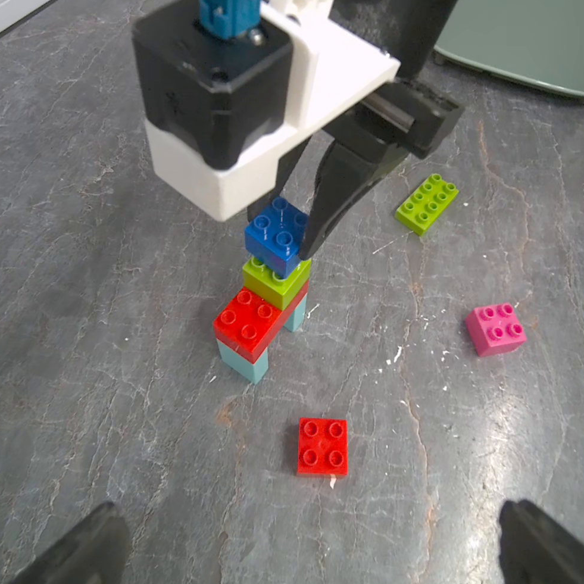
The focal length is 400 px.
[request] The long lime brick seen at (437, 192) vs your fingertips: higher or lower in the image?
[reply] In the image, the long lime brick seen at (437, 192) appears higher than the fingertips.
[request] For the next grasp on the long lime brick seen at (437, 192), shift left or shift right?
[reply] It's right for the long lime brick seen at (437, 192).
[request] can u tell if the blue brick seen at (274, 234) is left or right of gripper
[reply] Easy: left.
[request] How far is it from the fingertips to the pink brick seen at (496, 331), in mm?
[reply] It's 252 mm.
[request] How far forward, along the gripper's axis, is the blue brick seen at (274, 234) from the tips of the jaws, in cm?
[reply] 15.3 cm in the pointing direction.
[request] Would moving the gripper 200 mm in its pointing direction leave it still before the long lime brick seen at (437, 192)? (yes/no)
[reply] Yes
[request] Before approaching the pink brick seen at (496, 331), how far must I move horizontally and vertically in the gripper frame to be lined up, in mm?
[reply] The alignment correction needed for the pink brick seen at (496, 331) in gripper coordinates is 140 mm right and 75 mm down.
